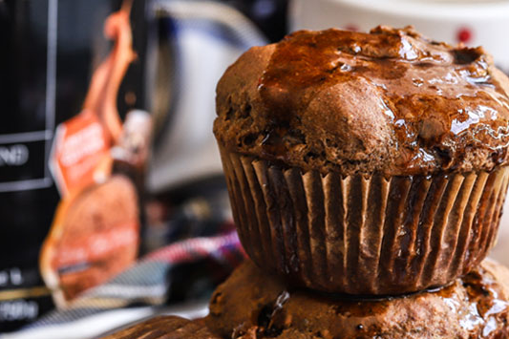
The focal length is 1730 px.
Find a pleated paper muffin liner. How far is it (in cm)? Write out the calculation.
Position in the image: (364, 224)
Edges: (233, 216), (495, 232)
Size in pixels = √((495 − 233)² + (232 − 216)²) = 262 px
Physical size ≈ 6.3 cm
Depth = focal length × physical size ÷ size in pixels = 1730 × 6.3 ÷ 262 = 41.6 cm
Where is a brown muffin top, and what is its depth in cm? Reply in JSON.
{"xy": [364, 325], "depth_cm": 41.4}
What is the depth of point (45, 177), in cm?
53.3
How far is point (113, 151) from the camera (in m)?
0.555
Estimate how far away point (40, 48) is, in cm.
51.6
